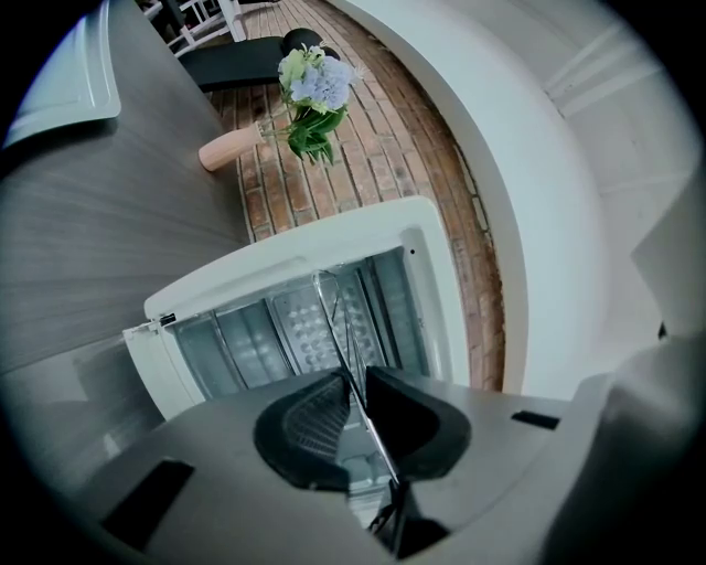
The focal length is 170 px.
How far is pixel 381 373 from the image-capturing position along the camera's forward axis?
0.092m

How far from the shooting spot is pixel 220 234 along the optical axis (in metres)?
0.264

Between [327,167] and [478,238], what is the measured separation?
50.8cm

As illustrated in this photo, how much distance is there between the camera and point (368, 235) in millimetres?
99

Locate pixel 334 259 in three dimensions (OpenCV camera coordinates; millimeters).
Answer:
(-12, -15, 102)

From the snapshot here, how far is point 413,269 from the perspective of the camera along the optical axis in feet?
0.354

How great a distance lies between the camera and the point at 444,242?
99 mm

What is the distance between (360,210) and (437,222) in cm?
5.1

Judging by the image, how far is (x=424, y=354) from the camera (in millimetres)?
121

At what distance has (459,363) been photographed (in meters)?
0.107

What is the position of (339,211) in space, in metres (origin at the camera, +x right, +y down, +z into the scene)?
(-0.039, -0.192, 0.413)

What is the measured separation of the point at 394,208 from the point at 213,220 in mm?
333

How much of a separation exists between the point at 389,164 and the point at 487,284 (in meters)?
0.486

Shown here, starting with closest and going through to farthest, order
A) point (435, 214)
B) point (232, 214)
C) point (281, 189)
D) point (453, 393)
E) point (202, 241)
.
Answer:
point (453, 393)
point (435, 214)
point (202, 241)
point (232, 214)
point (281, 189)

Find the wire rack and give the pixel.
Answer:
(332, 315)

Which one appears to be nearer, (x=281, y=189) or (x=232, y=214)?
(x=232, y=214)

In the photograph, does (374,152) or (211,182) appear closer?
(211,182)

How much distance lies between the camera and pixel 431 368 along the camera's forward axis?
11.6cm
